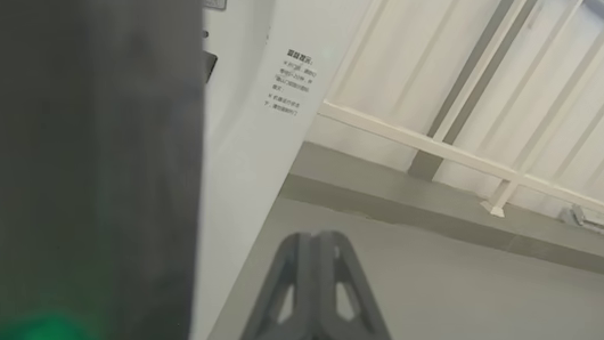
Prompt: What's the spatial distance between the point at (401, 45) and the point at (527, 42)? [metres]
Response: 0.39

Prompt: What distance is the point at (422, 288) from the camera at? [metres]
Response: 1.30

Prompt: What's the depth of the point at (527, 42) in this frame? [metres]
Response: 1.54

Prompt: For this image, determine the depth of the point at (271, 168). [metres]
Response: 0.43

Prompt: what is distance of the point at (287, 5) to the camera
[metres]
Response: 0.37

